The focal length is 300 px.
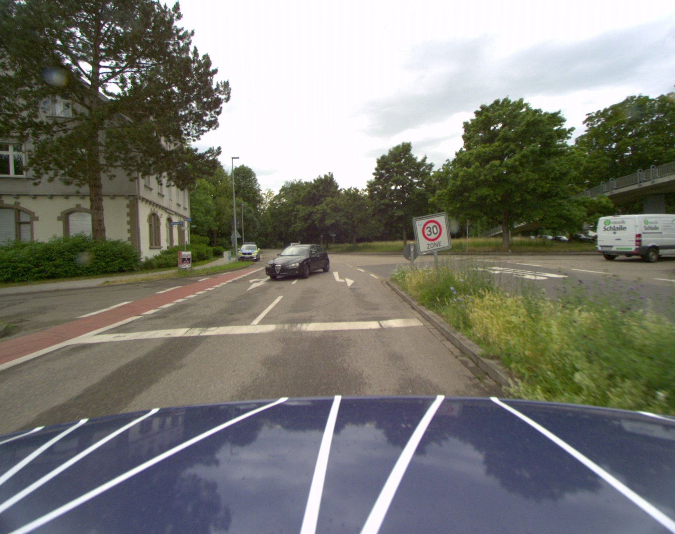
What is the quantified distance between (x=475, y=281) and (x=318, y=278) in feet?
27.3

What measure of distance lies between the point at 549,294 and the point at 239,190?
69648 mm

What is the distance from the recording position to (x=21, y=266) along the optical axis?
13.4m

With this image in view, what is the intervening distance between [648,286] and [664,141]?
2990cm

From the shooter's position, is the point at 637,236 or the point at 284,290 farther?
the point at 637,236

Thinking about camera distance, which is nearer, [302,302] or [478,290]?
[478,290]

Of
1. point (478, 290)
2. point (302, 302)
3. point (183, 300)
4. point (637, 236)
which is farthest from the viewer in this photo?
point (637, 236)

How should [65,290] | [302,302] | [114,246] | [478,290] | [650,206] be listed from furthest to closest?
[650,206]
[114,246]
[65,290]
[302,302]
[478,290]

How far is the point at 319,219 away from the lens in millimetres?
43134

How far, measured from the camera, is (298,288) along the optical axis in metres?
11.1

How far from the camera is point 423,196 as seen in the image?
30229mm

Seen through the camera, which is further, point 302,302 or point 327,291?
point 327,291

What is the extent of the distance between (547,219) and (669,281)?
16.4m

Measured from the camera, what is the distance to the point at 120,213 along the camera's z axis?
18665mm

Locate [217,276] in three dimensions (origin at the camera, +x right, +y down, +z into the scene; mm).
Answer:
(-6790, 469, 17164)

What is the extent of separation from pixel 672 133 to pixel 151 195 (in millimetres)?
44566

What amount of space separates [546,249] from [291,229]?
48.5 metres

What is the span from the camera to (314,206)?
178 ft

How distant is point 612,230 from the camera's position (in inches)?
590

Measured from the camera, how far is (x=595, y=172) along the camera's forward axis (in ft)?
103

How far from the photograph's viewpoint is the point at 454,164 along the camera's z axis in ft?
84.7

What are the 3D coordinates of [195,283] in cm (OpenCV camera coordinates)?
(-632, 72, 1360)

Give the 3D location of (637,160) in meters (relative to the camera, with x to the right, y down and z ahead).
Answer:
(28.30, -10.06, 27.99)
